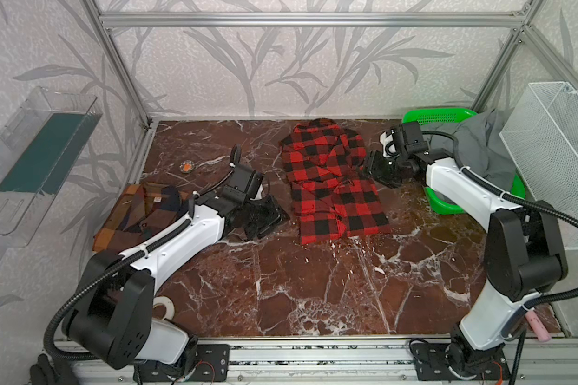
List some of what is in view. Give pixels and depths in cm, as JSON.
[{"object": "small orange round object", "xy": [186, 166], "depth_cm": 110.9}]
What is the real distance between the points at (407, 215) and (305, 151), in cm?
37.0
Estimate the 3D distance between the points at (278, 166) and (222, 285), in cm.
40.2
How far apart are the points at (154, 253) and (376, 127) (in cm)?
92.0
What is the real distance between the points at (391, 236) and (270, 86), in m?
0.626
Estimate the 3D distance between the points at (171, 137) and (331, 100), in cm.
58.5
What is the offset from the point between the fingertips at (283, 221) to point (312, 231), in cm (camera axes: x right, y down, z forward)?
7.7, 4.0, 5.4
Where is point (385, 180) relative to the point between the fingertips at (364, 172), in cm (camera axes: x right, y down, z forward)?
3.4, 1.3, -9.6
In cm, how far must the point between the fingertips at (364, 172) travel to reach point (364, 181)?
10.3
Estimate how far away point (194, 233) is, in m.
0.550
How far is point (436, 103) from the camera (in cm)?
125.4
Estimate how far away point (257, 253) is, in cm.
92.9
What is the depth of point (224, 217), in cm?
60.9
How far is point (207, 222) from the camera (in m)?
0.577
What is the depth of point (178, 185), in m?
1.070
